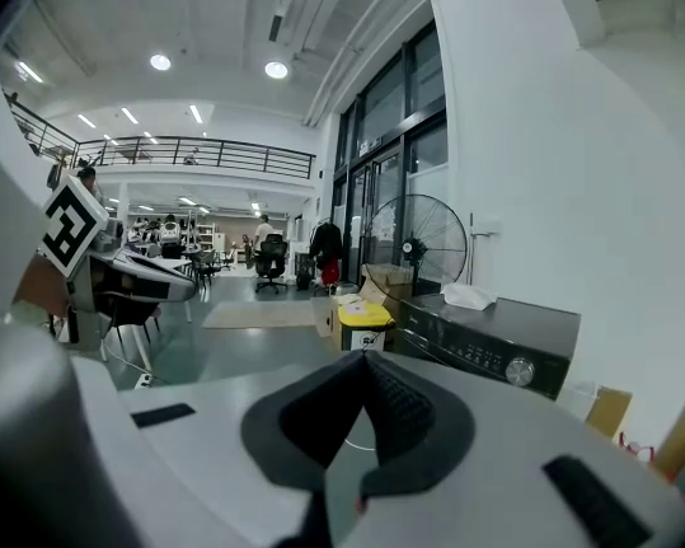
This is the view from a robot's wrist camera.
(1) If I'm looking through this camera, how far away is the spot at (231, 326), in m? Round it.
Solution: Around 2.2 m.
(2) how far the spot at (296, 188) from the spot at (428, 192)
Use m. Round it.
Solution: Around 4.3 m.
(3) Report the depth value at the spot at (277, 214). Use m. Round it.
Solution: Around 6.6 m.
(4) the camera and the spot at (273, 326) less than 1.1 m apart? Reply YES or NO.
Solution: NO.
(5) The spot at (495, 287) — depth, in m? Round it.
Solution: Around 1.0 m.
